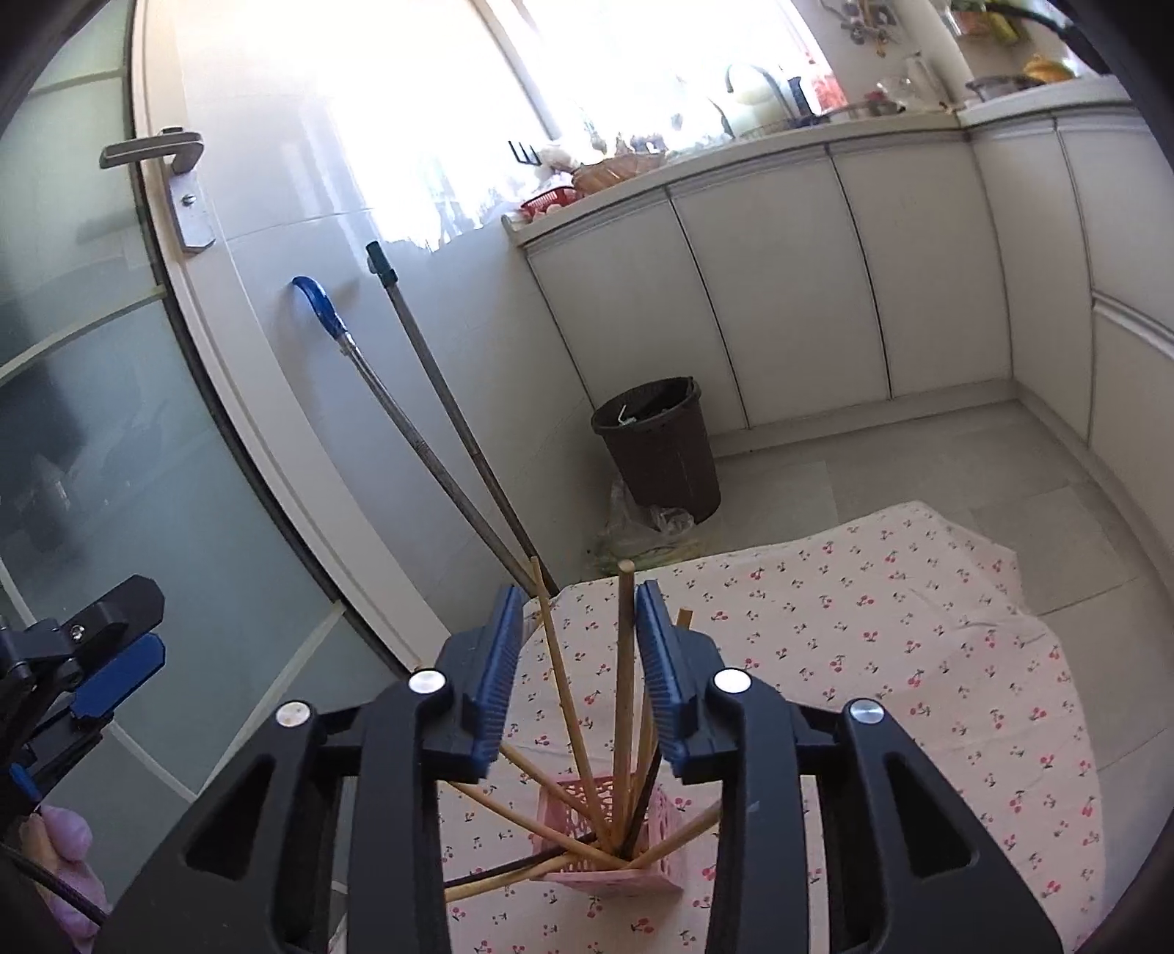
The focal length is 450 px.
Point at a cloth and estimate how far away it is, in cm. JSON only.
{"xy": [899, 607], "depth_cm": 33.4}
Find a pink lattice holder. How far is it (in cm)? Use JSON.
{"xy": [662, 813], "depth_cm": 22.6}
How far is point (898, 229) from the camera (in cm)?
71.7
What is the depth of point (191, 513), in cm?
28.0
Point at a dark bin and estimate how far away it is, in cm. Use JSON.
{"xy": [662, 455], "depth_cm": 95.1}
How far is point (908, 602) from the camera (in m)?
0.333
